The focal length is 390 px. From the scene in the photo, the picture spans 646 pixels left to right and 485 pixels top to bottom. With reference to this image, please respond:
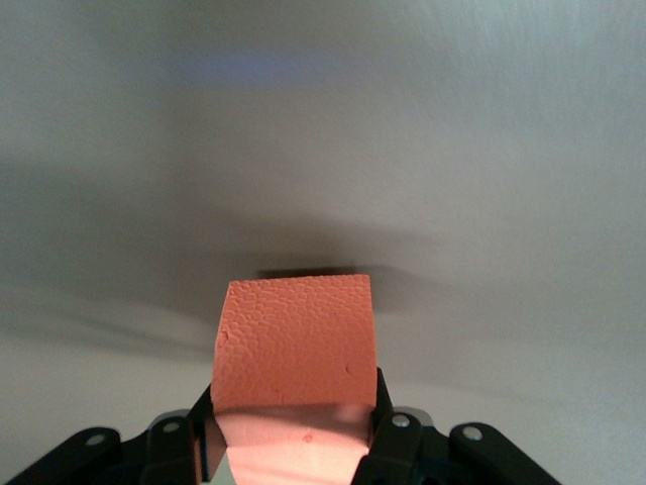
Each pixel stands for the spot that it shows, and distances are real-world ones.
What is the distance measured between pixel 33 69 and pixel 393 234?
148 millimetres

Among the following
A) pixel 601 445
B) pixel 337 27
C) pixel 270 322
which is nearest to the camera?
pixel 337 27

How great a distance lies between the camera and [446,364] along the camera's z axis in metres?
0.213

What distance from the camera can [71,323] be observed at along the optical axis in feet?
0.684

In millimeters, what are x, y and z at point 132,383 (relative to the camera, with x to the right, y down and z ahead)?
(-117, 84, 235)

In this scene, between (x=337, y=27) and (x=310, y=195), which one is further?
(x=310, y=195)

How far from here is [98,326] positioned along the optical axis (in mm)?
209

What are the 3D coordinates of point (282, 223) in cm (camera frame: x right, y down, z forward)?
(-1.9, -0.9, 16.8)

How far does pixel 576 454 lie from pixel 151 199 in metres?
0.301

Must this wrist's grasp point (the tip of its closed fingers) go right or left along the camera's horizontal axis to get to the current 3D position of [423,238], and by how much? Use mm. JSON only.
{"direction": "right", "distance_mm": 53}

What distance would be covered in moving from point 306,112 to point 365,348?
0.087 m

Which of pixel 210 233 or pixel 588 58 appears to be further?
pixel 210 233

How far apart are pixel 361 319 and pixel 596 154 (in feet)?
0.353

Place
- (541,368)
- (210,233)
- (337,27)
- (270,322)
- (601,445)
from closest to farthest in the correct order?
1. (337,27)
2. (270,322)
3. (210,233)
4. (541,368)
5. (601,445)

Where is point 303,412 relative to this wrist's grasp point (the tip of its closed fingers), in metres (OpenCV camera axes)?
(0.004, -0.004, -0.036)

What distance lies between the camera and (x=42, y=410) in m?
0.256

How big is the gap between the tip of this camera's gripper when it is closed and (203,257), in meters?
0.072

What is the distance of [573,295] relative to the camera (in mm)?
183

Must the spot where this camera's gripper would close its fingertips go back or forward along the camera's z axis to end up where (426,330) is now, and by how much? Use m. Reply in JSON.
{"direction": "forward", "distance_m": 0.036}

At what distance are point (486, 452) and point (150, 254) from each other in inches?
6.07

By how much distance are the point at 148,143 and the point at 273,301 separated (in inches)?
3.07

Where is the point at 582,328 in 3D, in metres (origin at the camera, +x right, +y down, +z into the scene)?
(0.129, 0.043, 0.194)

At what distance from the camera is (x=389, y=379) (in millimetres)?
222

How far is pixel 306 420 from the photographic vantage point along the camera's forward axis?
130 mm

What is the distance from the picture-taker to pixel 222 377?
133 millimetres

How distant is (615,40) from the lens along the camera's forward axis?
124 millimetres

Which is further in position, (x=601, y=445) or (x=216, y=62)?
(x=601, y=445)
